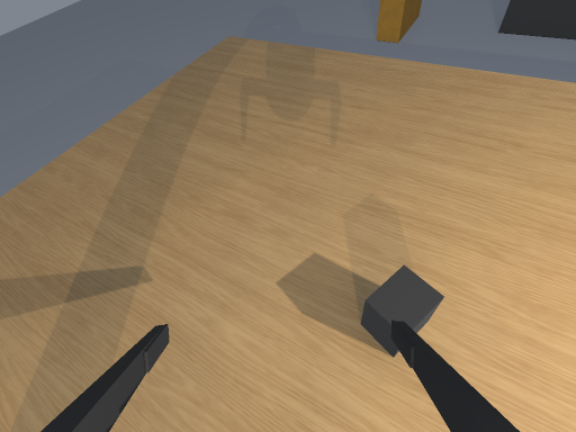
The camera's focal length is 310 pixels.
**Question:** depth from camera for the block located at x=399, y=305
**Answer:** 0.22 metres

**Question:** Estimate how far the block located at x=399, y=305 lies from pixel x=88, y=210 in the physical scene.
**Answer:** 0.38 metres

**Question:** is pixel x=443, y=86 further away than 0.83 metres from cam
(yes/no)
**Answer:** No

